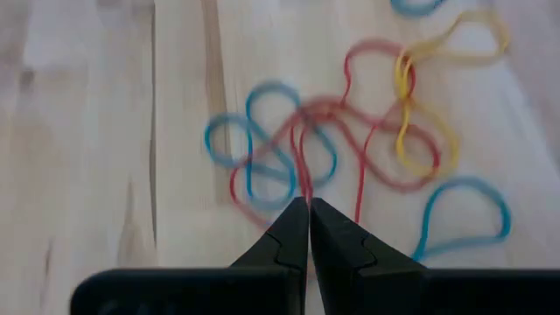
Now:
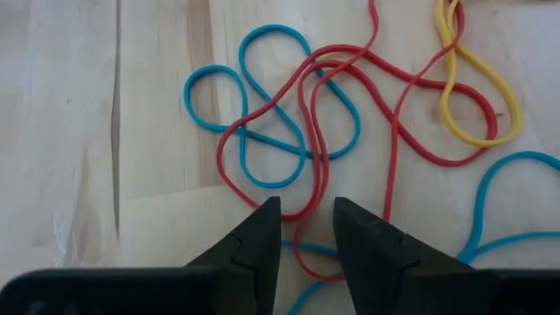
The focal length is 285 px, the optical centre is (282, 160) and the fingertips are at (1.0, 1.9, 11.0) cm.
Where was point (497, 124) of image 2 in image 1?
[440, 158]
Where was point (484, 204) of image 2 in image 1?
[429, 219]
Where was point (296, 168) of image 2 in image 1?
[288, 191]
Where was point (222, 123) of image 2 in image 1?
[233, 158]
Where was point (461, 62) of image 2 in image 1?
[414, 111]
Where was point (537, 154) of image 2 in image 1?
[470, 181]
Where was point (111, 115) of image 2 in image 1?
[149, 148]
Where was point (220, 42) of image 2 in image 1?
[231, 94]
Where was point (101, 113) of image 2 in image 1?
[141, 149]
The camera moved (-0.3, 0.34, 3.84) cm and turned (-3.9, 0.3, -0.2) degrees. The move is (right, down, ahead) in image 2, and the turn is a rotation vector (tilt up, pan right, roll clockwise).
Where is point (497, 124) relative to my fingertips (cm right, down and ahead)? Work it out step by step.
In image 1: (440, 158)
Lens distortion: small
With the camera's turn undone = (440, 158) rotated by (3.9, -0.3, 0.2) degrees = (439, 139)
Disparity in x = 439 - 497 = -58 px
Pixels from centre = 439 - 282 = 157 px
Depth = (focal length · move right - pixels from centre · move ahead) / disparity = (285 · (-0.3) - 157 · 3.84) / (-58) = (-85.5 - 602.88) / (-58) = -688.38 / (-58) = 11.9 cm
Right of the camera = (x - centre x) · depth / focal length = (497 - 282) · 11.9 / 285 = 9.0 cm
Down from the camera = (y - centre y) · depth / focal length = (124 - 160) · 11.9 / 285 = -1.5 cm
From the fingertips = (right, down, depth) - fingertips = (9.0, -1.5, 11.9) - (1.0, 1.9, 11.0) = (8.0, -3.4, 0.9) cm
Would the fingertips close on that exact spot? no
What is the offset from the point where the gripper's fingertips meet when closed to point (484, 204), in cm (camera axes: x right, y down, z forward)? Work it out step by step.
In image 1: (429, 219)
Lens distortion: small
With the camera's turn undone = (429, 219) rotated by (3.9, -0.3, 0.2) degrees = (425, 199)
Disparity in x = 425 - 484 = -59 px
Pixels from centre = 425 - 282 = 143 px
Depth = (focal length · move right - pixels from centre · move ahead) / disparity = (285 · (-0.3) - 143 · 3.84) / (-59) = (-85.5 - 549.12) / (-59) = -634.62 / (-59) = 10.8 cm
Right of the camera = (x - centre x) · depth / focal length = (484 - 282) · 10.8 / 285 = 7.7 cm
Down from the camera = (y - centre y) · depth / focal length = (204 - 160) · 10.8 / 285 = 1.7 cm
From the fingertips = (right, down, depth) - fingertips = (7.7, 1.7, 10.8) - (1.0, 1.9, 11.0) = (6.7, -0.2, -0.2) cm
Would the fingertips close on that exact spot? no
